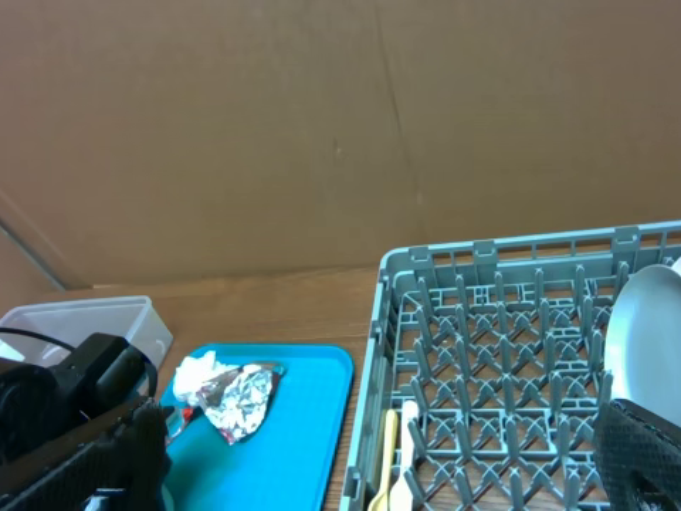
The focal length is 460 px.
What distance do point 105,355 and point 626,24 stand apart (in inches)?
25.91

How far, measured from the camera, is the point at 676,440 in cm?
6.8

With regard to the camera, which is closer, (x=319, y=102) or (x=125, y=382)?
(x=125, y=382)

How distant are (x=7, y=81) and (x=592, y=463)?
95.0 centimetres

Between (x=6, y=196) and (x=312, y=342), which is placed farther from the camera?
(x=6, y=196)

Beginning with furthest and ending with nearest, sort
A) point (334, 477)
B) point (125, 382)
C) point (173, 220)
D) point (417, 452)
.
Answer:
point (173, 220), point (334, 477), point (417, 452), point (125, 382)

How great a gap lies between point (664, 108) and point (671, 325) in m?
0.292

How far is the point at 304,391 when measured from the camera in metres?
0.677

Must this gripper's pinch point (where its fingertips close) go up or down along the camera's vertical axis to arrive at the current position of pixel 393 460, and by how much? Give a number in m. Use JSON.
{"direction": "down", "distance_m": 0.206}

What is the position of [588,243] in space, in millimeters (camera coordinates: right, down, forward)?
(358, -17, 636)

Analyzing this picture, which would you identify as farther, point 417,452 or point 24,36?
point 24,36

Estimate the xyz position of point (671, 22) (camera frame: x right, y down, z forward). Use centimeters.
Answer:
(37.0, -26.1, 47.9)

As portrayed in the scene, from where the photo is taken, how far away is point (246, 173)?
75.7 cm

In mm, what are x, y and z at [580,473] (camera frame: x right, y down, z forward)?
(258, 234, 471)

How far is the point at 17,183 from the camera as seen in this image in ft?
2.942

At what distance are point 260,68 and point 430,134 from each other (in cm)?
24.8

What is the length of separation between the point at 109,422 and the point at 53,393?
1.288 ft

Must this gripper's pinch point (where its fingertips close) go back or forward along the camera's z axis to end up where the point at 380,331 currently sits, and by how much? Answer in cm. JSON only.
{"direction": "forward", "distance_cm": 50.5}

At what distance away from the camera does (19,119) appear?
78.6 cm

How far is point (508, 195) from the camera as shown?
2.231 feet

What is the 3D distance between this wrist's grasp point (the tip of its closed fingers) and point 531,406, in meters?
0.523

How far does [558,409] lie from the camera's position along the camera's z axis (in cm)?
52.1

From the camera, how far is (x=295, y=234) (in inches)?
32.64

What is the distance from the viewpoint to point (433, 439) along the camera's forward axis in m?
0.544

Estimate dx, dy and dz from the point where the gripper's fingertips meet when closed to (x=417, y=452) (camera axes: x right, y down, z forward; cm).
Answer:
(8.3, 19.5, 43.7)

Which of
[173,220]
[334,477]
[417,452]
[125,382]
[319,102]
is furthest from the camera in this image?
[173,220]

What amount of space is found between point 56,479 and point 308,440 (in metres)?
0.590
